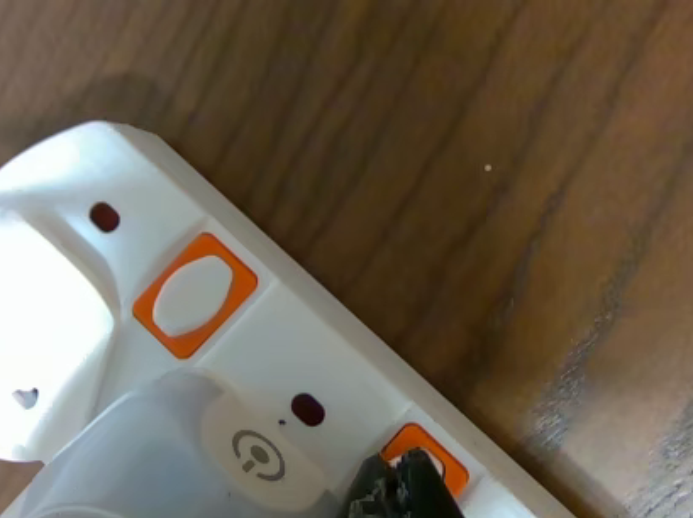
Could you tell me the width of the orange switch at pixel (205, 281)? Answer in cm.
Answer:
about 2.2 centimeters
